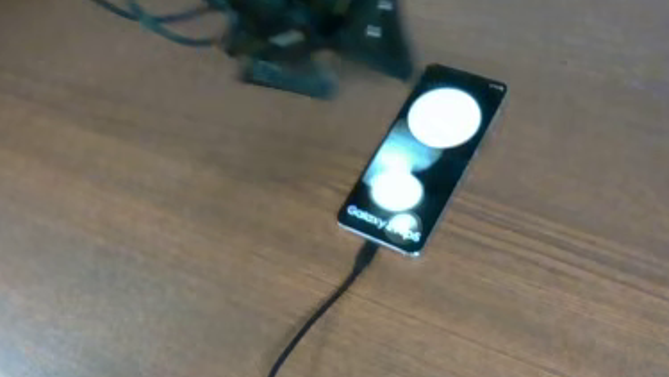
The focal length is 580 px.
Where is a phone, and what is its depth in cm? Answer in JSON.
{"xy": [395, 204], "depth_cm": 44.2}
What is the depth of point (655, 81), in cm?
44.7
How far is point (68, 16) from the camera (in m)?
0.620
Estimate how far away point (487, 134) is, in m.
0.456
